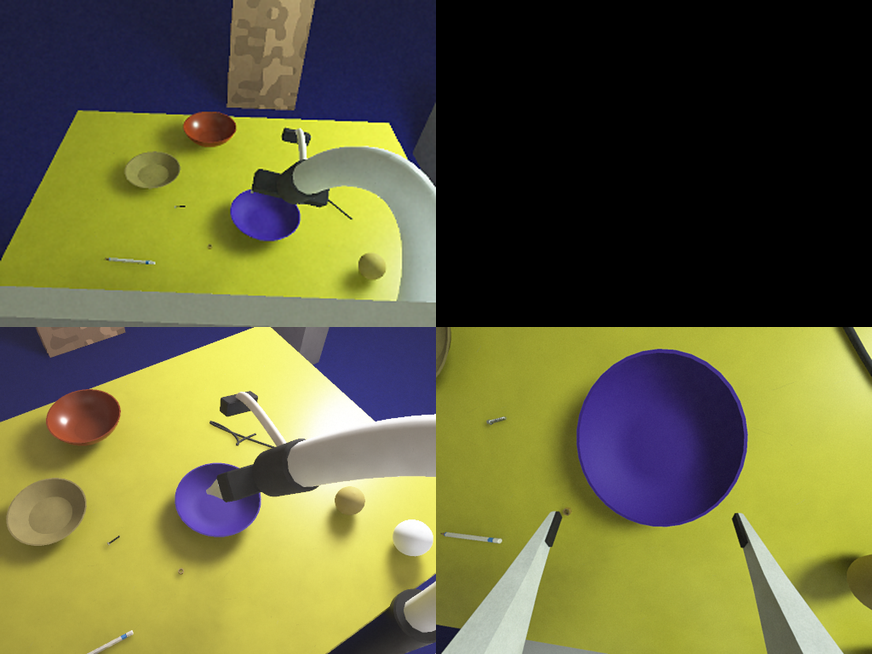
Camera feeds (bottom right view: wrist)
1. Please report the distance between the lens and the nut at pixel (565, 511). Answer in a sentence.
Looking through the camera, the nut at pixel (565, 511) is about 28.1 cm away.
2. The bowl at pixel (662, 437) is it farther from camera than the pencil at pixel (473, 537)? Return a boolean.
False
3. what is distance between the bowl at pixel (662, 437) and the pencil at pixel (473, 537)
Answer in a sentence.
The 3D distance between the bowl at pixel (662, 437) and the pencil at pixel (473, 537) comes to 32.6 cm.
4. camera to the surface at (729, 535) distance pls
Answer in a sentence.
The estimated depth of the surface at (729, 535) from the camera is 24.8 cm.
5. What distance is the bolt at pixel (495, 420) from the camera at? Answer in a sentence.
In camera coordinates, the bolt at pixel (495, 420) has a depth of 26.2 cm.
6. So which is further, the surface at (622, 524) or the surface at (644, 333)? Answer in a sentence.
Comparing the surface at (622, 524) with the surface at (644, 333), the object at greater depth is the surface at (622, 524).
7. Depth estimate for the surface at (815, 494), please. Answer in a sentence.
From the look of it, the surface at (815, 494) is 21.9 cm from the camera.
8. camera to the surface at (523, 452) distance pls
Answer in a sentence.
From the look of it, the surface at (523, 452) is 27.2 cm from the camera.
